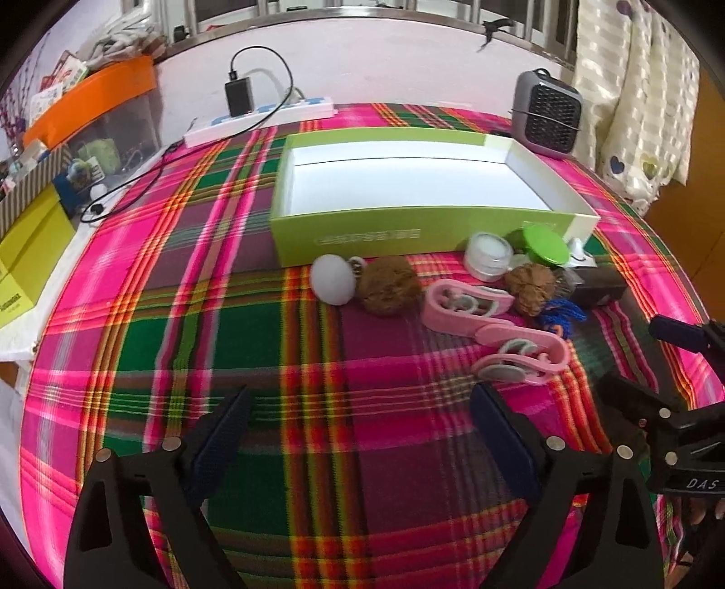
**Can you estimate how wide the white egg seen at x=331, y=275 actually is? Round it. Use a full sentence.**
The real-world width of the white egg seen at x=331, y=275 is close to 2 cm.

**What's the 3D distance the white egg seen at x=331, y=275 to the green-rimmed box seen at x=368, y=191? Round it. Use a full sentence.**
Taking depth into account, the white egg seen at x=331, y=275 and the green-rimmed box seen at x=368, y=191 are 12 cm apart.

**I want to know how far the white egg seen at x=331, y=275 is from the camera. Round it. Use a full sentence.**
From the lens, the white egg seen at x=331, y=275 is about 13 cm away.

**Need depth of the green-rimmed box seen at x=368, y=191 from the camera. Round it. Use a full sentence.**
The green-rimmed box seen at x=368, y=191 sits 21 cm from the camera.

